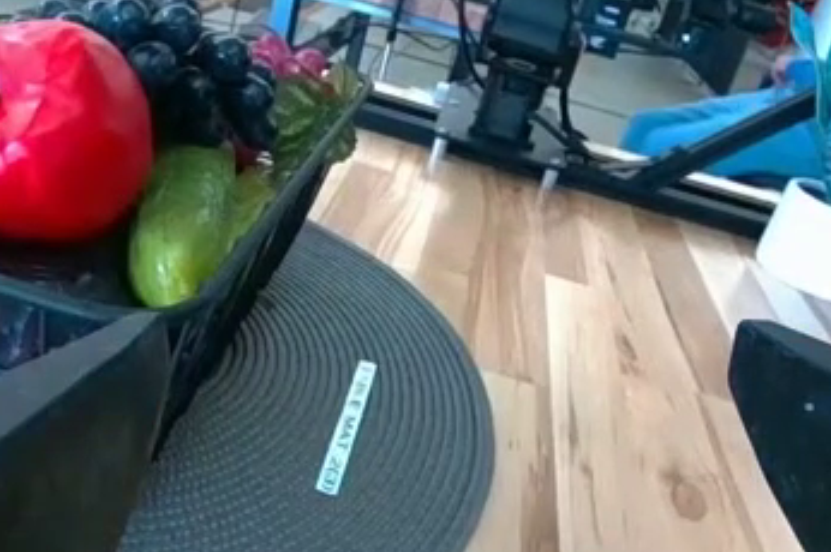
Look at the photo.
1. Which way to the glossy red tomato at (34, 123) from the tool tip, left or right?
Confirmed: left.
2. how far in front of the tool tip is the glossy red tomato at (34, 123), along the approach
Around 11.0 cm forward.
